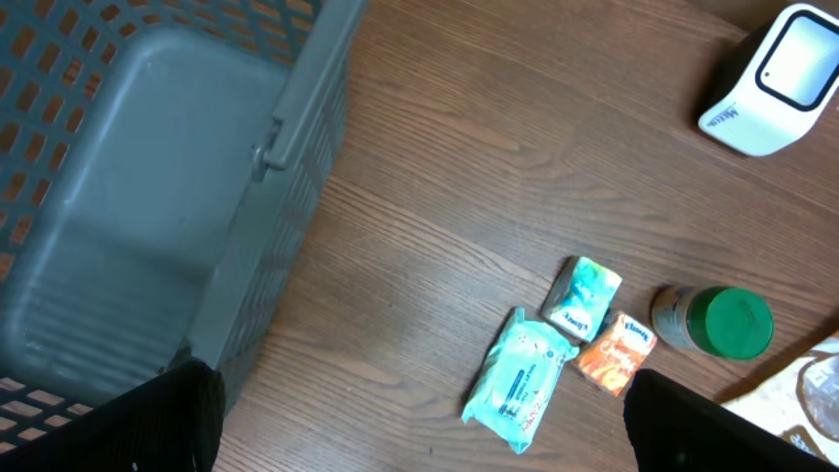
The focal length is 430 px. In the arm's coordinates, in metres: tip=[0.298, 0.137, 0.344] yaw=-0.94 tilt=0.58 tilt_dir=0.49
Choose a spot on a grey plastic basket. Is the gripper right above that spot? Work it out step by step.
Grey plastic basket: at (173, 97)
Spot straight below the gripper: (390, 310)
Error right in the picture ≈ -0.221 m
Error up in the picture ≈ 0.211 m
Picture right, in the arm's axes = (cos(yaw), sin(yaw)) = (cos(-0.94), sin(-0.94)) = (0.590, -0.808)
Picture up, in the arm's axes = (-sin(yaw), cos(yaw)) = (0.808, 0.590)
Move = error right · picture right + error up · picture up = -0.221 · (0.590, -0.808) + 0.211 · (0.808, 0.590) = (0.040, 0.303) m
New position = tip + move = (0.298, 0.137) + (0.040, 0.303) = (0.338, 0.440) m
Length of the move = √(0.040² + 0.303²) = 0.306 m
Lined up (within 0.02 m)? 0.306 ≥ 0.02, so no
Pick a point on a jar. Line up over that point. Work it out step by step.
Jar: at (712, 320)
Spot straight below the gripper: (390, 310)
Error right in the picture ≈ 0.289 m
Error up in the picture ≈ -0.006 m
Picture right, in the arm's axes = (cos(yaw), sin(yaw)) = (cos(-0.94), sin(-0.94)) = (0.590, -0.808)
Picture up, in the arm's axes = (-sin(yaw), cos(yaw)) = (0.808, 0.590)
Move = error right · picture right + error up · picture up = 0.289 · (0.590, -0.808) + (-0.006) · (0.808, 0.590) = (0.166, -0.237) m
New position = tip + move = (0.298, 0.137) + (0.166, -0.237) = (0.464, -0.100) m
Length of the move = √(0.166² + (-0.237)²) = 0.289 m
Lined up before the move (within 0.02 m)? 0.289 ≥ 0.02, so no
